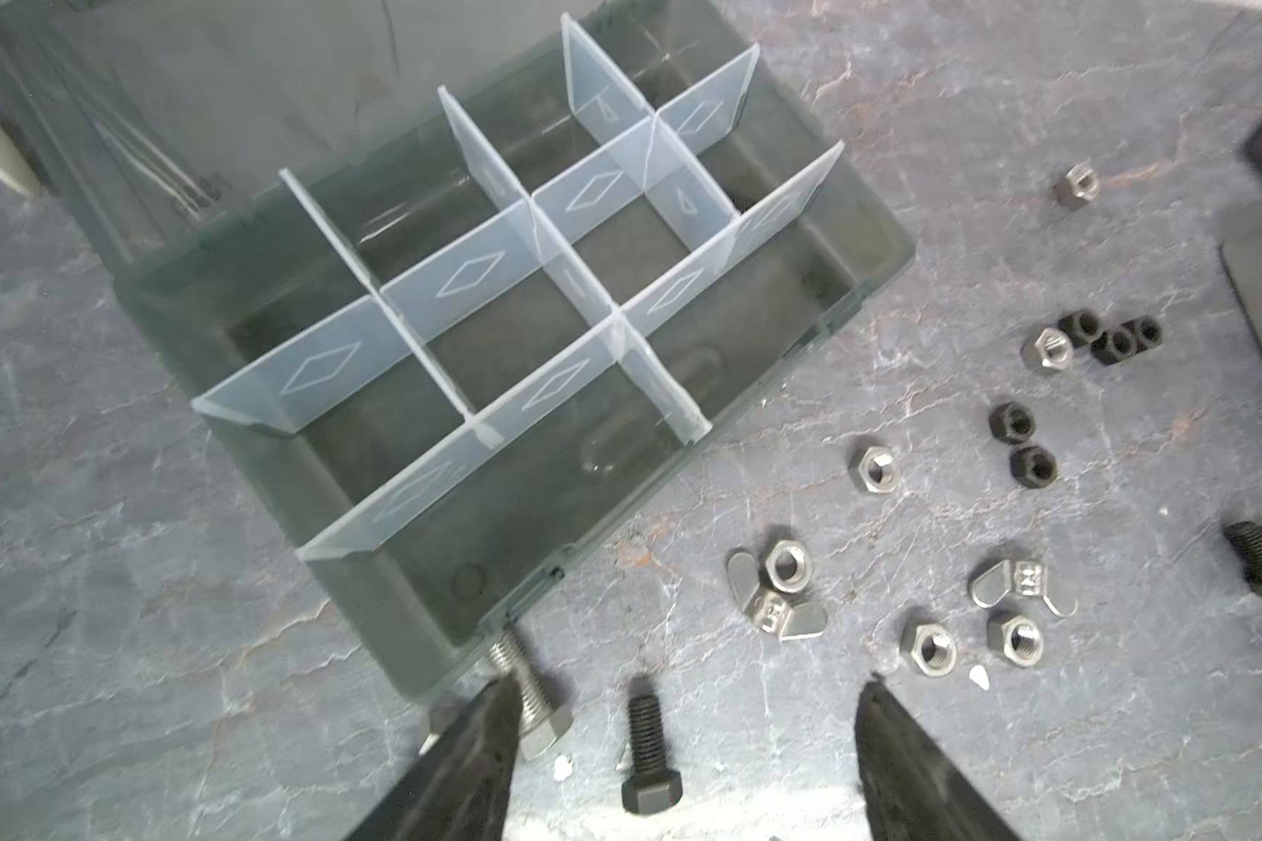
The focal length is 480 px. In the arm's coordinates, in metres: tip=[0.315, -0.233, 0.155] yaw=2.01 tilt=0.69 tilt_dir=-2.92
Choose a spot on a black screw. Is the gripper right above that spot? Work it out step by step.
Black screw: pixel (650, 755)
Where the gripper would land: (628, 600)
Gap right in the image ≈ 0.010 m
Gap up in the image ≈ -0.060 m
Image right, in the arm's axes = (cos(yaw), sin(yaw)) = (cos(2.01), sin(2.01)) = (-0.425, 0.905)
Image up, in the arm's axes = (-sin(yaw), cos(yaw)) = (-0.905, -0.425)
Move = gap right × image right + gap up × image up = 0.010 × (-0.425, 0.905) + (-0.060) × (-0.905, -0.425) = (0.050, 0.035) m
Target = tip + move = (0.315, -0.233) + (0.050, 0.035) = (0.365, -0.198) m
Distance to move = √(0.050² + 0.035²) = 0.061 m
Lined up (within 0.02 m)? 0.061 ≥ 0.02, so no
